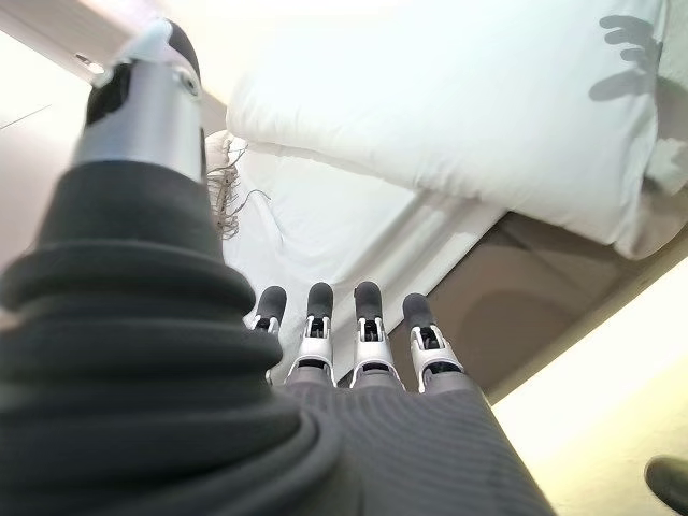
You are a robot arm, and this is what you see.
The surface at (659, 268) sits 0.41 m from the camera.
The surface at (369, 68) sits 0.60 m from the camera.
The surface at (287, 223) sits 0.78 m from the camera.
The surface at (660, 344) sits 0.51 m from the camera.
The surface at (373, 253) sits 0.54 m from the camera.
